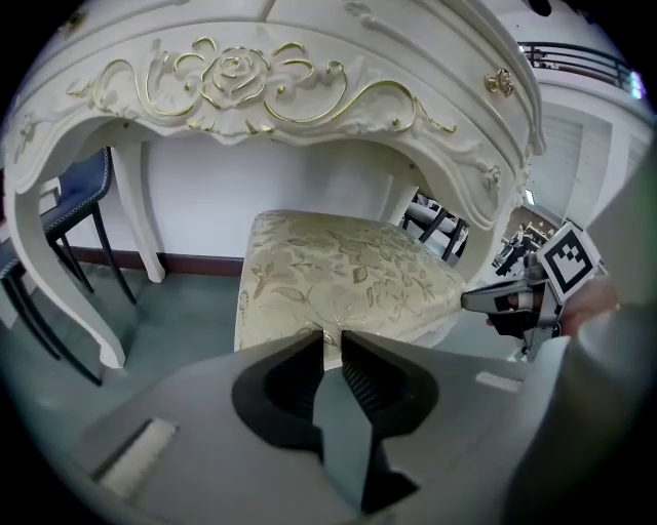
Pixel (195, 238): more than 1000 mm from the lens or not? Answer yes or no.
No.

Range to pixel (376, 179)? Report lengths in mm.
Around 537 mm.

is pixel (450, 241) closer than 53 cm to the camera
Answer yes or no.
No.

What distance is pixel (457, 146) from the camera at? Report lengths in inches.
Around 3.9 in.

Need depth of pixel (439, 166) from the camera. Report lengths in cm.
Around 11.6 cm.

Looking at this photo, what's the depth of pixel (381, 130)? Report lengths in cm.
Around 8.9 cm.

